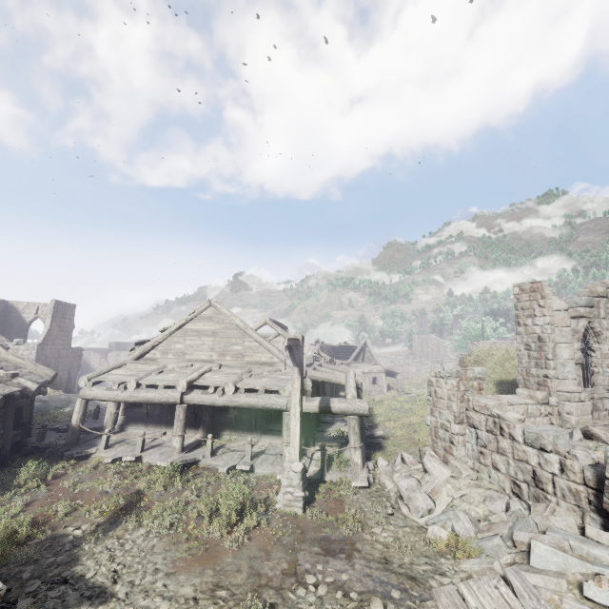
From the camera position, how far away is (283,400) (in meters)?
11.3

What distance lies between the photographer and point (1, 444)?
11008 mm

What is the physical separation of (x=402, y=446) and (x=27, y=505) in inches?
502

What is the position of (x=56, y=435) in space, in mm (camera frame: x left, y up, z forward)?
(11200, -5912, 13758)

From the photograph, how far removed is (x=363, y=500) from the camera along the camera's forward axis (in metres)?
9.03

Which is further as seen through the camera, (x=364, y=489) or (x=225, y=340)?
(x=225, y=340)

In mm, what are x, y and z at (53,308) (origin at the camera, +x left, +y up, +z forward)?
(22619, -386, 27469)

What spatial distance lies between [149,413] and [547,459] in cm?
1473

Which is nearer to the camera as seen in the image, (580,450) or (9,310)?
(580,450)

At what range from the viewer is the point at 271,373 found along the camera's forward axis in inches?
534

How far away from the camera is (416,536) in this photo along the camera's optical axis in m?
7.41

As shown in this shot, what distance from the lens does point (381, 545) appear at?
703cm

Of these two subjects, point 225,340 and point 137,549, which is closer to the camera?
point 137,549

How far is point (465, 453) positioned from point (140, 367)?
13.7 metres

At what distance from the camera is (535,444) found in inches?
299

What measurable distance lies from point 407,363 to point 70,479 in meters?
67.4

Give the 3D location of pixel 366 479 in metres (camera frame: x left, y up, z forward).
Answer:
(-2.00, -5.61, 9.78)

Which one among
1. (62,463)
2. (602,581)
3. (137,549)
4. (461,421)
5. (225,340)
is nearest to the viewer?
(602,581)

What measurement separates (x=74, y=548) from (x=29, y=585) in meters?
1.04

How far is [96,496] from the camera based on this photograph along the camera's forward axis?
352 inches

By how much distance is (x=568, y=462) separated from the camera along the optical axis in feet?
22.8

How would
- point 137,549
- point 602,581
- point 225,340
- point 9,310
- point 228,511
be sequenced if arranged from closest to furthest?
point 602,581 → point 137,549 → point 228,511 → point 225,340 → point 9,310

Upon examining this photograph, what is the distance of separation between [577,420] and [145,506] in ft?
46.8
